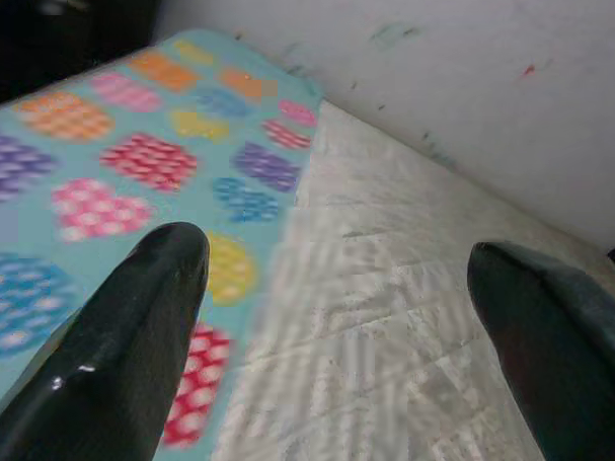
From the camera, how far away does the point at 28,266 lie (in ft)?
1.522

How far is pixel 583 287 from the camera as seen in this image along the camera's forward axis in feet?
0.231

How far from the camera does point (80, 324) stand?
0.062 m

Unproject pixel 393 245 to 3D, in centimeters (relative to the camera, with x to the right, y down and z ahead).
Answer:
(17.9, 3.2, 85.7)

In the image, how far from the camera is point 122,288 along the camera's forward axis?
6.9 centimetres

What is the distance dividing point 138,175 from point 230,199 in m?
0.151

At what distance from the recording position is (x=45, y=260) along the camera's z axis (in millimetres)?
478

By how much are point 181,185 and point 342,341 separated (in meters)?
0.360

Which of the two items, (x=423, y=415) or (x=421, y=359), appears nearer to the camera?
(x=423, y=415)

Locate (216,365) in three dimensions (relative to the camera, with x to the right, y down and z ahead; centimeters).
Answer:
(-10.4, 15.4, 47.6)

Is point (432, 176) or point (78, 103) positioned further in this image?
point (432, 176)

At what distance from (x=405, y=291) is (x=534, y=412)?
2.285ft

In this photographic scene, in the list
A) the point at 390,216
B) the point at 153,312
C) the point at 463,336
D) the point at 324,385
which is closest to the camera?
the point at 153,312

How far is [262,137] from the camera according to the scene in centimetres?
93.8

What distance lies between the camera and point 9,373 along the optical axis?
0.380 metres

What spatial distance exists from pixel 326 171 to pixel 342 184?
4.9 cm

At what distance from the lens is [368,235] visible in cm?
83.8

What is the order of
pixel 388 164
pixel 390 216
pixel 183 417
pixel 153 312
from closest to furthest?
pixel 153 312, pixel 183 417, pixel 390 216, pixel 388 164

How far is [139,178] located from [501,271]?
2.130ft

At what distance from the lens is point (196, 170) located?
732 millimetres

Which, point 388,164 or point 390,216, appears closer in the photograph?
point 390,216

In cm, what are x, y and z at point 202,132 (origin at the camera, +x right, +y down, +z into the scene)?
(-21.1, -19.8, 83.4)

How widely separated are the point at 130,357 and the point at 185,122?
0.838m
